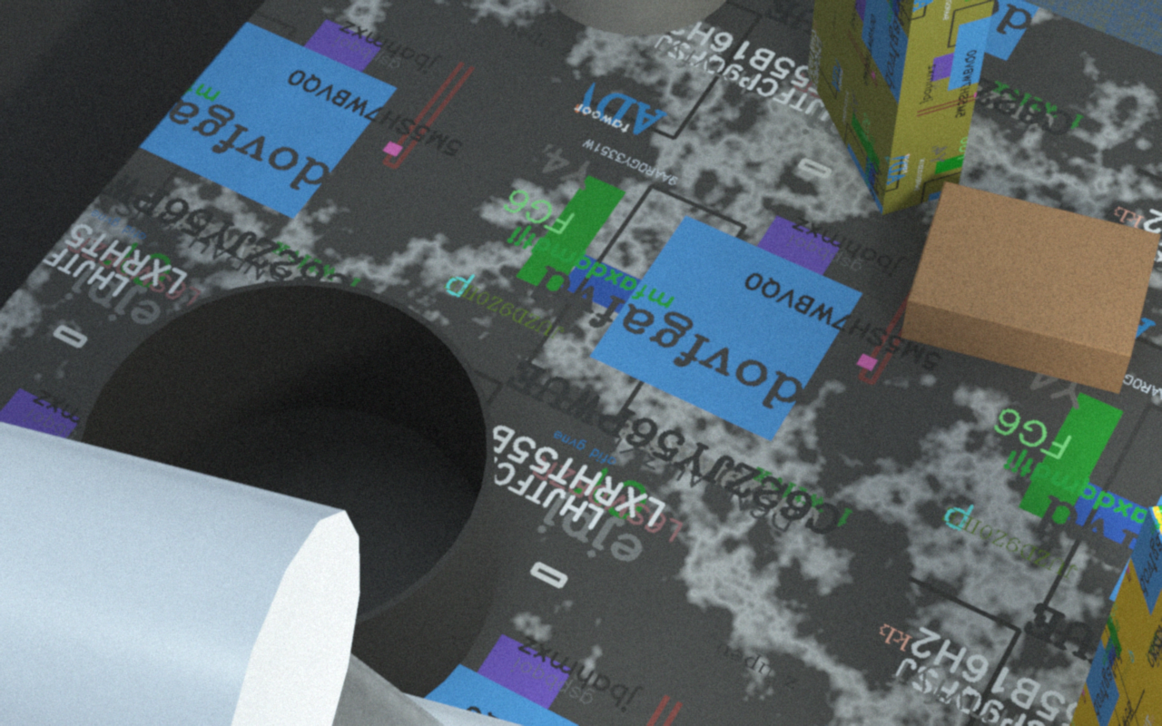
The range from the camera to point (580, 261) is 1135 millimeters.
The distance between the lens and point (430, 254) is 1138 millimeters.
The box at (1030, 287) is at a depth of 1085 millimeters.
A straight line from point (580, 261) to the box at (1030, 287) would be 209 millimeters long.
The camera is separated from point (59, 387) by 1099 millimeters.
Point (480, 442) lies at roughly 1008 millimeters from the camera.
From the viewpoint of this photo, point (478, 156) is 1171 millimeters away.
